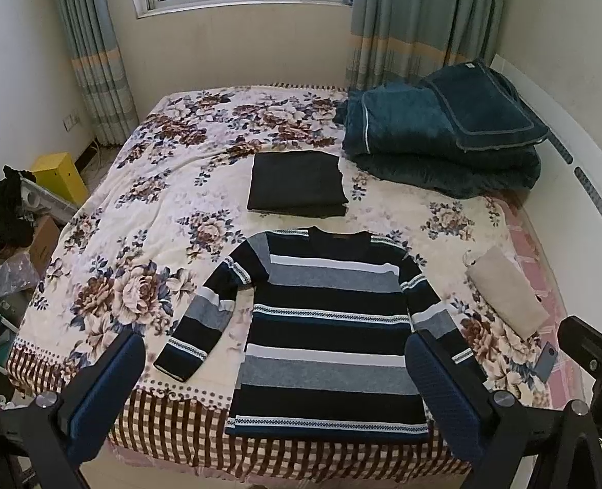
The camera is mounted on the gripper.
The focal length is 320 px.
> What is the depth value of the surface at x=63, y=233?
96.5 cm
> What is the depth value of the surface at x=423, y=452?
61.1 cm
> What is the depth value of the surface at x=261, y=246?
93.6 cm
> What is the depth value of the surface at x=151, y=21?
147.0 cm
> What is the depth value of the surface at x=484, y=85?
109.3 cm
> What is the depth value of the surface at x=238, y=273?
85.7 cm
